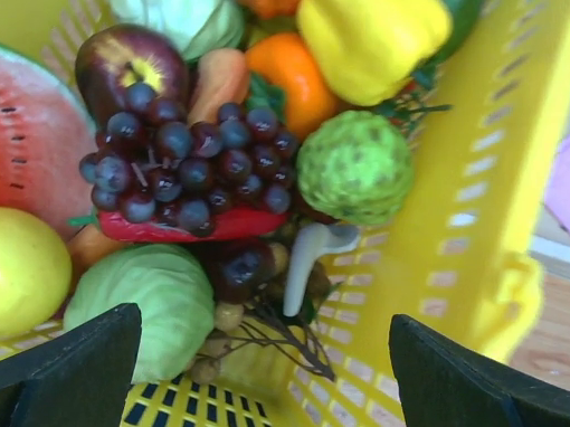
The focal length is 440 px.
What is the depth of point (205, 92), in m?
0.30
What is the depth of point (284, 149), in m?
0.28
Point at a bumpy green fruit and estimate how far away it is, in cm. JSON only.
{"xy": [355, 170], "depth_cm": 26.9}
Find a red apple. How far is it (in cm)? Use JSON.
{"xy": [122, 55], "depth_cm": 26.5}
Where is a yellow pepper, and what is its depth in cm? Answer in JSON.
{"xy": [366, 38], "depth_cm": 25.3}
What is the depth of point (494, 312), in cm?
18.2
